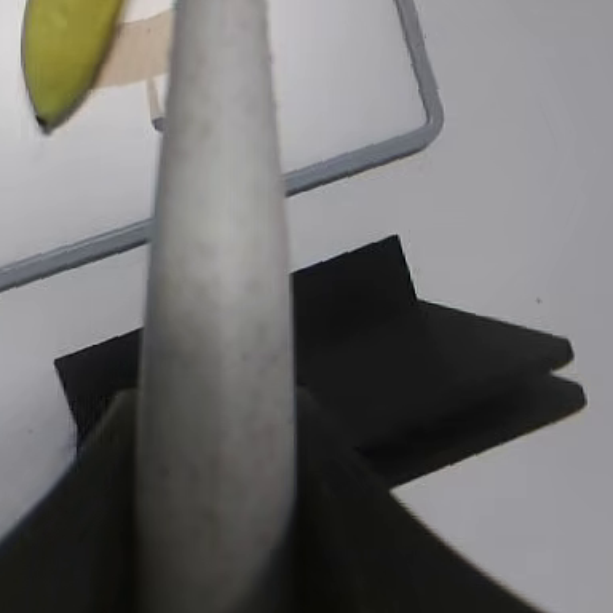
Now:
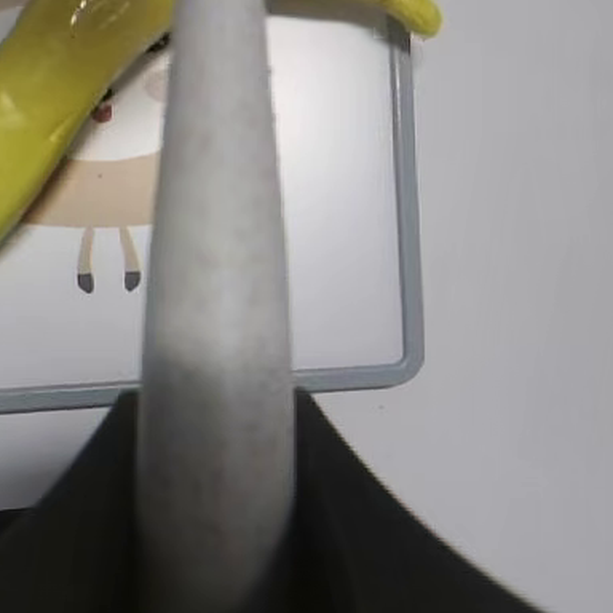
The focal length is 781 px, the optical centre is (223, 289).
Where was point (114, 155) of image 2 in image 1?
[152, 12]
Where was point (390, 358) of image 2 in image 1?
[414, 126]
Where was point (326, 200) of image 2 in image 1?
[336, 5]
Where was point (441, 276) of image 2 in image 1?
[442, 48]
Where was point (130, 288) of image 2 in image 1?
hidden
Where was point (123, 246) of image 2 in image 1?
hidden
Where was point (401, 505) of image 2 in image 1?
on the gripper
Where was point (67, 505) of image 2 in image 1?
on the gripper
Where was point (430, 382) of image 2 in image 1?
[452, 138]
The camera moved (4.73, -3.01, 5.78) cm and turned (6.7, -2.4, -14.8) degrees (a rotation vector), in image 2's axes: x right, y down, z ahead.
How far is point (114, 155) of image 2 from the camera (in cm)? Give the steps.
In image 1: (152, 12)
Lens distortion: small
With the camera's turn undone = (152, 12) rotated by (-6.7, 2.4, 14.8) degrees = (245, 106)
Parallax in x = 245 - 114 = 131 px
Pixels from centre = 245 - 223 = 22 px
Depth = (focal length · move right - pixels from centre · move ahead) / parallax = (781 · 4.73 - 22 · 5.78) / 131 = (3694.13 - 127.16) / 131 = 3566.97 / 131 = 27.2 cm
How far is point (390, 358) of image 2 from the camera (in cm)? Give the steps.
In image 1: (414, 126)
Lens distortion: small
With the camera's turn undone = (414, 126) rotated by (-6.7, 2.4, 14.8) degrees = (470, 275)
Parallax in y = 275 - 358 = -83 px
Pixels from centre = 275 - 289 = -14 px
Depth = (focal length · move down - pixels from centre · move ahead) / parallax = (781 · (-3.01) - (-14) · 5.78) / (-83) = (-2350.81 - (-80.92)) / (-83) = -2269.89 / (-83) = 27.3 cm
